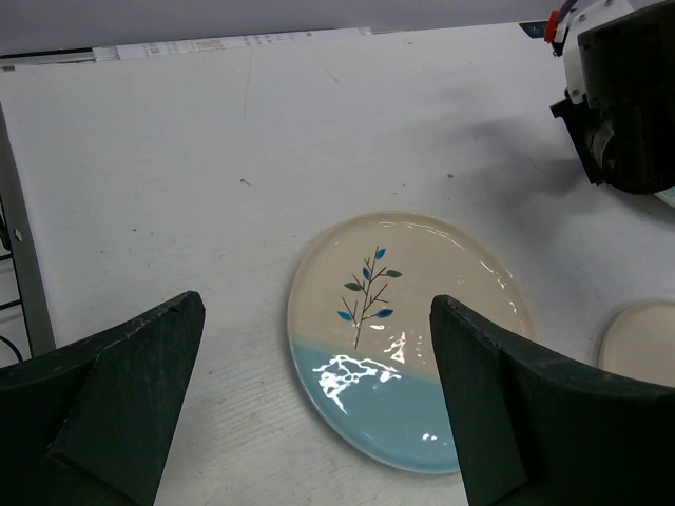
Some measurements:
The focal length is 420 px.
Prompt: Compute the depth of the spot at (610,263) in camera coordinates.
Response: 415 millimetres.

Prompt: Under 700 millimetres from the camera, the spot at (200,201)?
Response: Yes.

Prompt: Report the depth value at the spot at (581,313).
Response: 377 millimetres.

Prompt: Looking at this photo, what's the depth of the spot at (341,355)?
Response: 301 millimetres.

